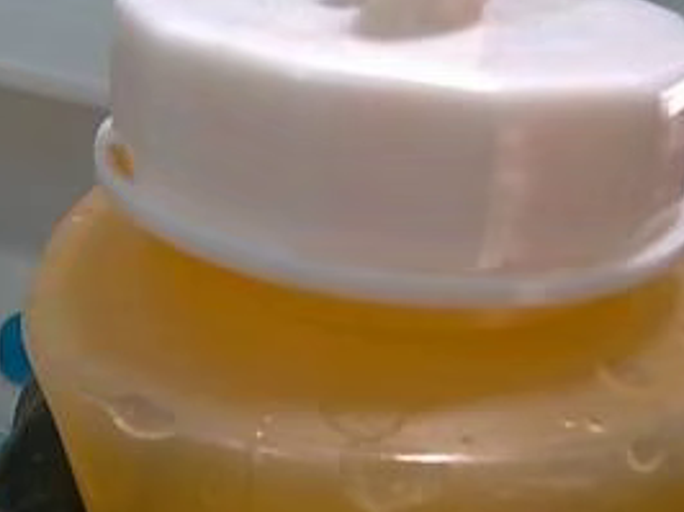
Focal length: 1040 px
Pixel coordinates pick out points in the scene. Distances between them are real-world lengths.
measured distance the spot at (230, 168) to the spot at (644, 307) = 1.0 inches.
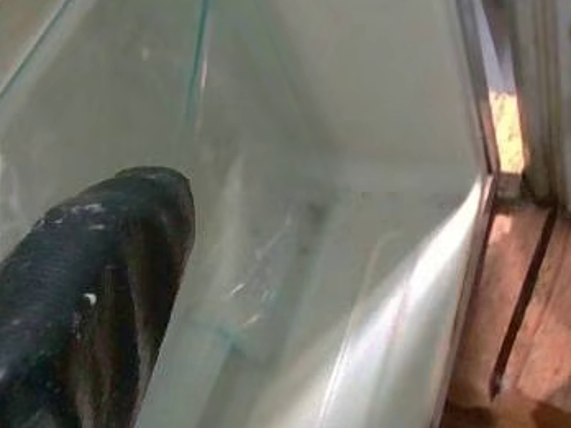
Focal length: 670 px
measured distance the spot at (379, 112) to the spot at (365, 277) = 3.3 inches.
